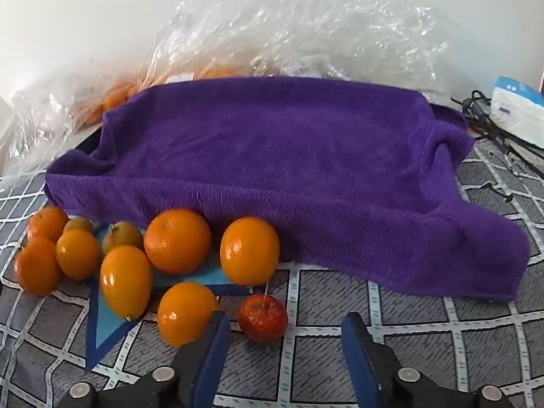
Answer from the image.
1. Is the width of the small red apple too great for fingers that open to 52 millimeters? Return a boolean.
false
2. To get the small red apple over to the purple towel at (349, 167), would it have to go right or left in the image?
right
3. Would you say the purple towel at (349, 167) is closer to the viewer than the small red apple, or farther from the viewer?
farther
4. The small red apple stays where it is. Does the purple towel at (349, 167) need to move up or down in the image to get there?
down
